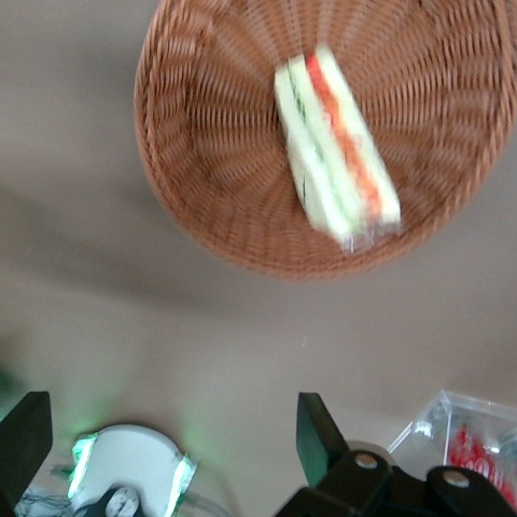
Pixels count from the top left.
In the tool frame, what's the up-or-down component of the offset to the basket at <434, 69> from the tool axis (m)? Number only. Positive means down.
-0.180
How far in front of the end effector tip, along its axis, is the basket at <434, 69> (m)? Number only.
0.207
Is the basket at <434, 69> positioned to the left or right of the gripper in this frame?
right
